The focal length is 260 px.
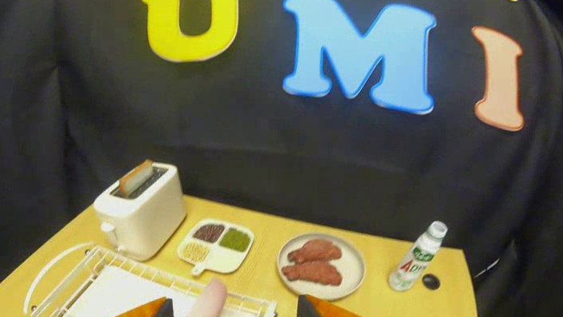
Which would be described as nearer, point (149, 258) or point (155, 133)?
point (149, 258)

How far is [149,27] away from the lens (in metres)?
0.57

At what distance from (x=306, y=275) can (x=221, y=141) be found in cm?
43.6

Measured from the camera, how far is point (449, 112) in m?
0.52

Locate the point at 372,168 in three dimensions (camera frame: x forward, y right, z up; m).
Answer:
(0.619, 0.226, -0.023)

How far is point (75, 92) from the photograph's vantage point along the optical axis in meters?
0.70

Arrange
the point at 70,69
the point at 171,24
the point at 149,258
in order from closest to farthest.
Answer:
the point at 149,258, the point at 171,24, the point at 70,69

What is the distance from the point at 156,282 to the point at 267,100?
52.6 centimetres

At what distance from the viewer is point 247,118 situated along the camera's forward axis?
640 millimetres

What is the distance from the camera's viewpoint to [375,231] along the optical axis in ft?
2.24

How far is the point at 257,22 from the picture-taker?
53.3cm

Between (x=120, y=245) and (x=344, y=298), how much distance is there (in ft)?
1.63

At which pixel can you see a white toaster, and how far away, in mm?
[140,211], 457 mm

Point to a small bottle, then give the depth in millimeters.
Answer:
(419, 256), 413 millimeters

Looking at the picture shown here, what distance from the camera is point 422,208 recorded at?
24.55 inches

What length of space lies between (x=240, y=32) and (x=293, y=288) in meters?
0.65

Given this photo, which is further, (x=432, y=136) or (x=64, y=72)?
(x=64, y=72)

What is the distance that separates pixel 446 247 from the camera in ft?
2.01

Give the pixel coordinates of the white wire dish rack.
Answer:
(82,281)

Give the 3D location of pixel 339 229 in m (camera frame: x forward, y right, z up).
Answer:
(0.672, 0.161, -0.213)
